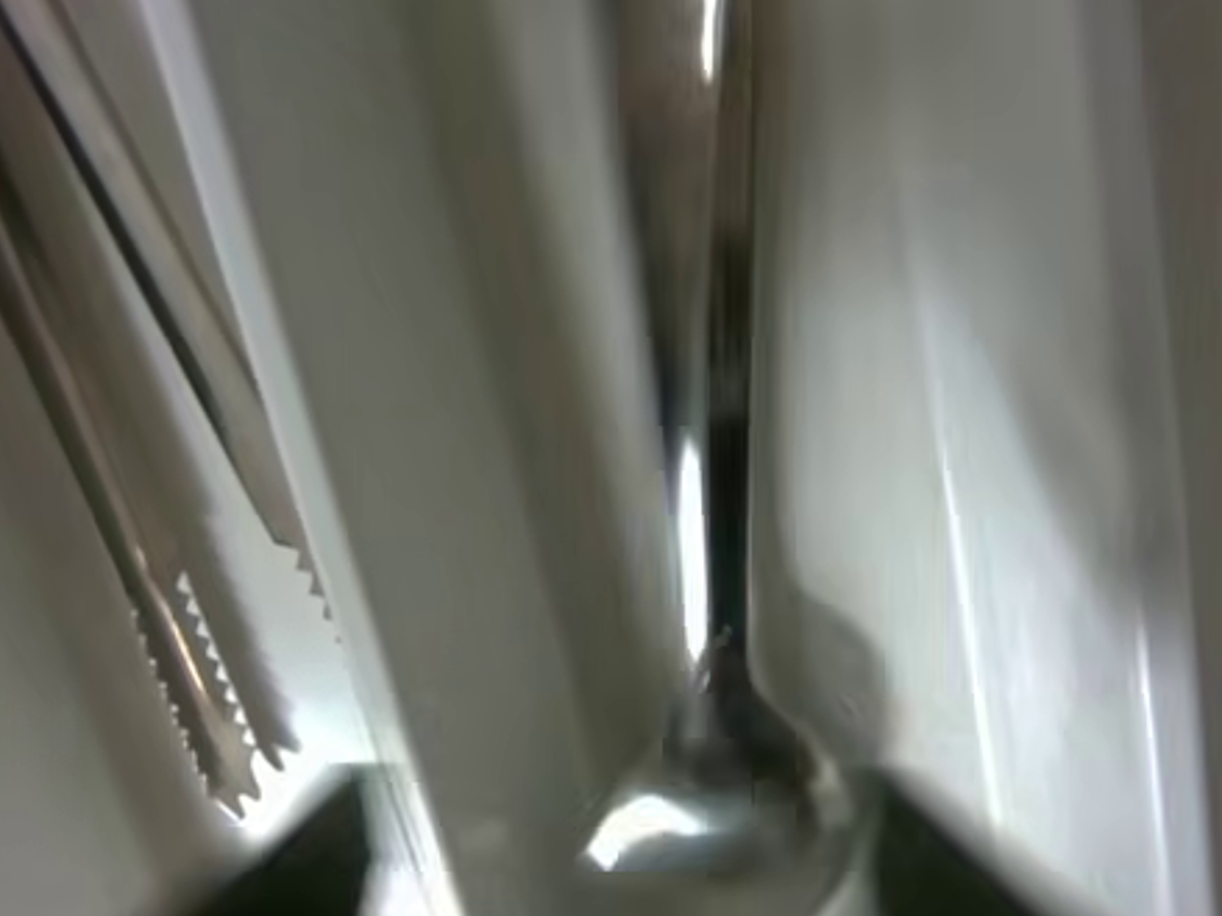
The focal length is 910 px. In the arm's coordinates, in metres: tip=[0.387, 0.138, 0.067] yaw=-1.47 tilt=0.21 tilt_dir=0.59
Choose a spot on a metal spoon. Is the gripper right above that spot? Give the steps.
Metal spoon: pixel (708, 789)
Going straight down, the gripper lands at: (651, 572)
Error right in the image ~ 0.012 m
Error up in the image ~ -0.038 m
Image right, in the arm's axes = (cos(yaw), sin(yaw)) = (cos(-1.47), sin(-1.47)) = (0.101, -0.995)
Image up, in the arm's axes = (-sin(yaw), cos(yaw)) = (0.995, 0.101)
Move = error right * image right + error up * image up = 0.012 * (0.101, -0.995) + (-0.038) * (0.995, 0.101) = (-0.037, -0.016) m
New position = tip + move = (0.387, 0.138) + (-0.037, -0.016) = (0.350, 0.122) m
Length of the move = sqrt((-0.037)**2 + (-0.016)**2) = 0.040 m
Lined up (within 0.02 m)? 0.040 >= 0.02, so no
